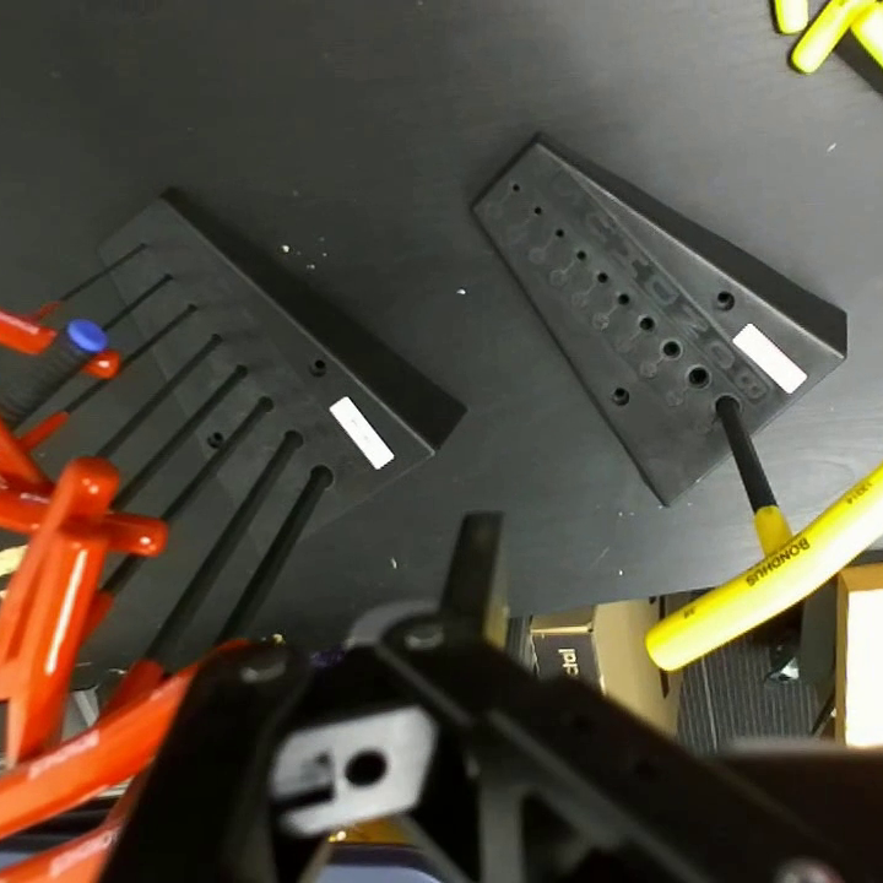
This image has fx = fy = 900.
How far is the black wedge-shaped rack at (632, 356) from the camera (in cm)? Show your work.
Physical size ≈ 19.3 cm
Opposite edges: (535, 140), (767, 425)
Apparent size = √((767 - 535)² + (425 - 140)²) = 367 px
Distance from the camera = focal length · physical size / apparent size = 900 · 19.3 / 367 = 47.3 cm
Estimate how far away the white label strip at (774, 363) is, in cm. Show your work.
Physical size ≈ 4.4 cm
Opposite edges: (739, 331), (799, 386)
Apparent size = √((799 - 739)² + (386 - 331)²) = 81 px
Distance from the camera = focal length · physical size / apparent size = 900 · 4.4 / 81 = 48.9 cm
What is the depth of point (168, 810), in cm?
8.5
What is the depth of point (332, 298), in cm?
50.4
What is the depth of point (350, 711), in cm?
11.1
